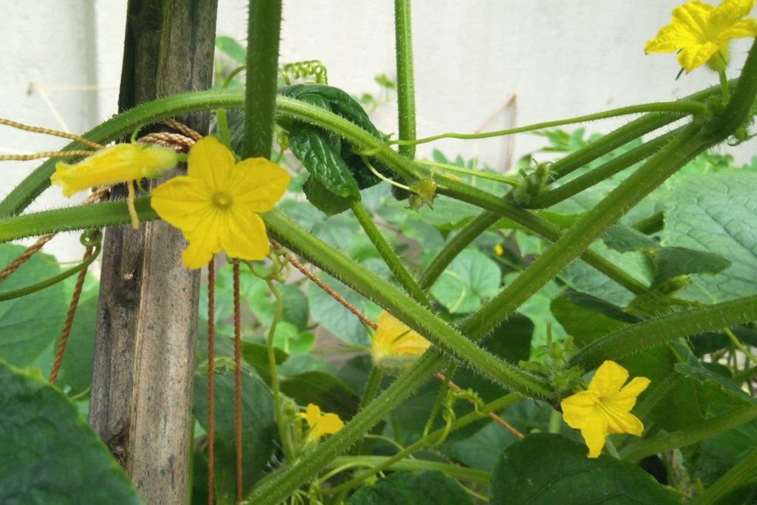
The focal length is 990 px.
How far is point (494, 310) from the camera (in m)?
0.374
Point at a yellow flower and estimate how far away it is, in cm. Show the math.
Position in the image: (221, 203)
Edges: (179, 228), (283, 168)
Apparent span = √((283 - 179)² + (228 - 168)²) = 120 px
Real span ≈ 3.7 cm
Distance = focal length · real span / apparent span = 990 · 3.7 / 120 = 30.5 cm
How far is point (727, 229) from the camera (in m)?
0.451
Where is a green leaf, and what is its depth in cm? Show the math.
Position in the image: (338, 146)
Edges: (301, 84), (372, 184)
Apparent span = √((372 - 301)² + (184 - 84)²) = 123 px
Real span ≈ 4.7 cm
Distance = focal length · real span / apparent span = 990 · 4.7 / 123 = 37.8 cm
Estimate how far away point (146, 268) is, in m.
0.381
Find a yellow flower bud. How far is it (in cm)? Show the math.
Position in the image: (114, 166)
Edges: (50, 180), (176, 153)
Apparent span = √((176 - 50)² + (180 - 153)²) = 129 px
Real span ≈ 4.2 cm
Distance = focal length · real span / apparent span = 990 · 4.2 / 129 = 32.2 cm
